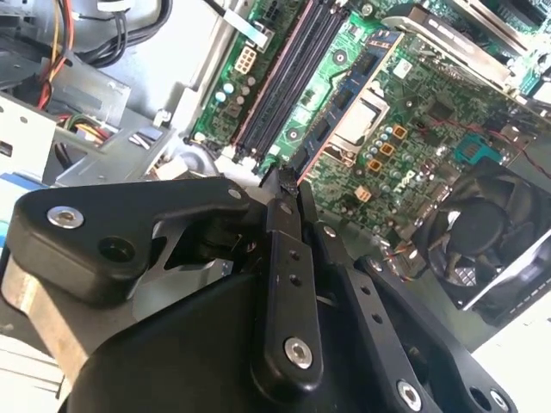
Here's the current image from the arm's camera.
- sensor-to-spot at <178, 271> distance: 101 millimetres
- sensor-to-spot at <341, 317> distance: 86 millimetres
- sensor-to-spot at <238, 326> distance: 71 millimetres
